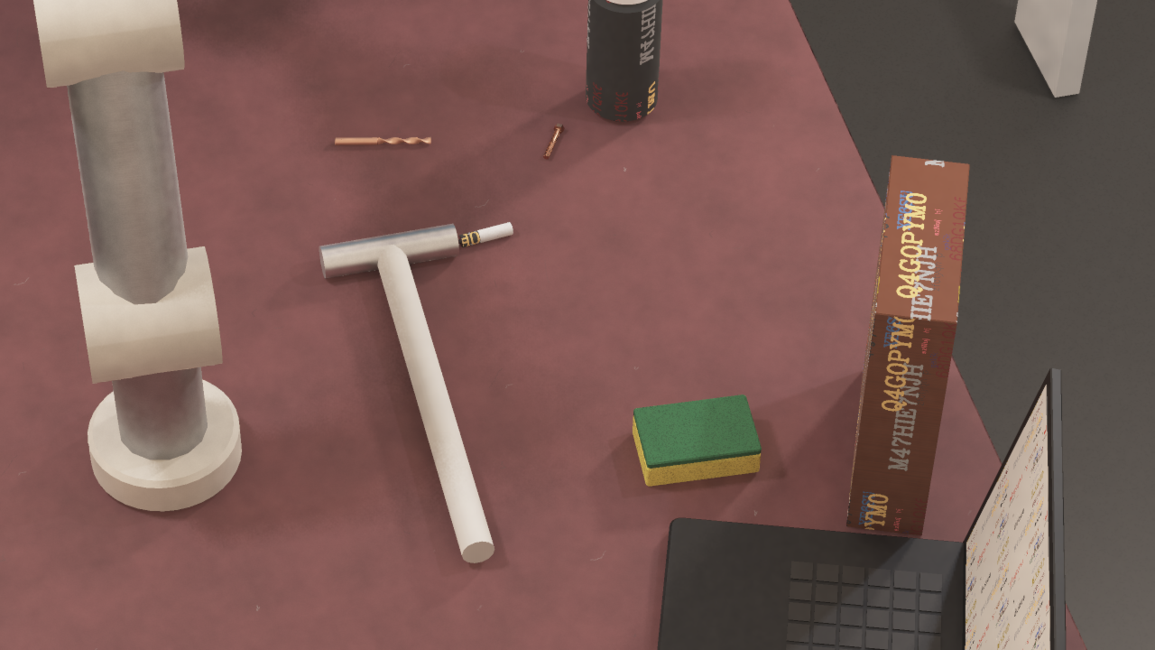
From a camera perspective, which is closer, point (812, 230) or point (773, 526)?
point (773, 526)

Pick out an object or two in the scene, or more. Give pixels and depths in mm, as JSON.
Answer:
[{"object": "sponge", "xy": [696, 440], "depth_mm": 2245}, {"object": "hammer", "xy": [422, 363], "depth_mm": 2296}]

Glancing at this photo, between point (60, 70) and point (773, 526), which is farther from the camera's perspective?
point (773, 526)

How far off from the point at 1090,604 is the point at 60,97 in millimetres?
1413

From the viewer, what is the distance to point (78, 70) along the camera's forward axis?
2.00 meters

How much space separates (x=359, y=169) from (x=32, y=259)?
281mm

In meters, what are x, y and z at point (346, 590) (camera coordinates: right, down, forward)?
(-0.170, 0.195, 2.177)

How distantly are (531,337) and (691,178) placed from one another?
0.737 feet

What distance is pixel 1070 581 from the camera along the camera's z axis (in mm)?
3379

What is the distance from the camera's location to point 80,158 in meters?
2.06

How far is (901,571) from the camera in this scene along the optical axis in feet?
7.16

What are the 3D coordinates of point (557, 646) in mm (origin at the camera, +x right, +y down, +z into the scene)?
(-15, 233, 2146)

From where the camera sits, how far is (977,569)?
2139 mm

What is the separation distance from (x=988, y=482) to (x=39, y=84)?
0.89 metres

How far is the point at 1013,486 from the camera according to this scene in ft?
6.84

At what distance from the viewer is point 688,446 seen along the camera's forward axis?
88.20 inches

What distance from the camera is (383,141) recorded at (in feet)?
8.18

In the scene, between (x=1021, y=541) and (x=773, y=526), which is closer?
(x=1021, y=541)
